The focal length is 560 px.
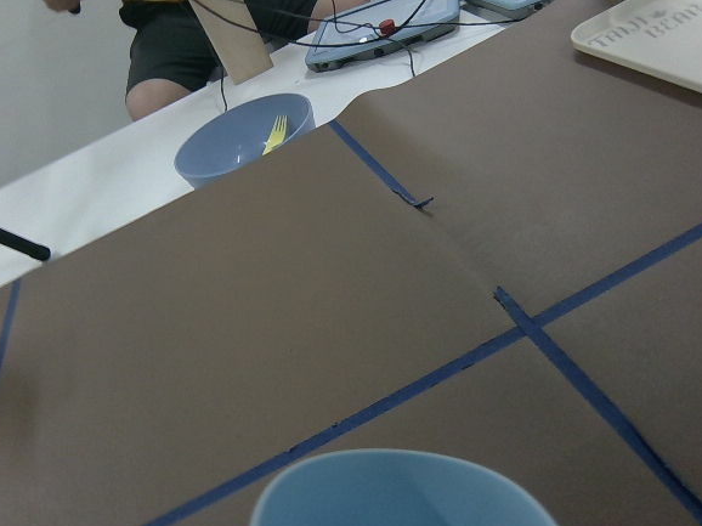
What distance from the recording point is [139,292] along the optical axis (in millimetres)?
531

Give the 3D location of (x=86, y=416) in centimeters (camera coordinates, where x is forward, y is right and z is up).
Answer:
(42.7, -20.1, -11.7)

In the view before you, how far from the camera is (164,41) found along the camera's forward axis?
4.464 feet

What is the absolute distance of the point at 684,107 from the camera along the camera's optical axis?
459mm

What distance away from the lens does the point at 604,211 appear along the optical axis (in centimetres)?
40.3

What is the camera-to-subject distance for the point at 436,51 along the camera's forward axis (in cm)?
96.2

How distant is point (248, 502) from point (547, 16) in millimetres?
622

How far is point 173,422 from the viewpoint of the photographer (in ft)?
1.289

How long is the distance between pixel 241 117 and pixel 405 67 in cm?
31.1

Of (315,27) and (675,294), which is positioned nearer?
(675,294)

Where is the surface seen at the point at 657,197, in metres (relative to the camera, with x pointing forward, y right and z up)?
(0.396, 0.215, 0.046)

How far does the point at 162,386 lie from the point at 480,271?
251mm

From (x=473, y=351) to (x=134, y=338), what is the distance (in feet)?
0.953

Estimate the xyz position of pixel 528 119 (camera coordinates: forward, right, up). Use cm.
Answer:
(52.2, 16.3, 13.2)

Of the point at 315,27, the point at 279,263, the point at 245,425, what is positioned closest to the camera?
the point at 245,425

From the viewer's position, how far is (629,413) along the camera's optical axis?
11.40 inches

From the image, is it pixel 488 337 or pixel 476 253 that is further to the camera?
pixel 476 253

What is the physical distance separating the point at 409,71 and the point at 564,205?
1.949 feet

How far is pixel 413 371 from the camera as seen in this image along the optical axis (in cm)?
35.6

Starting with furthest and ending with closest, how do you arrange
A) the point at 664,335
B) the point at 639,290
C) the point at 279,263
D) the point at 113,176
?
the point at 113,176 > the point at 279,263 > the point at 639,290 > the point at 664,335

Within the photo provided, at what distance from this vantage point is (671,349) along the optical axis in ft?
1.010

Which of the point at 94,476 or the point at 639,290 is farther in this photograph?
the point at 94,476

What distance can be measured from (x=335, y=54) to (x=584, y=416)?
2.949ft
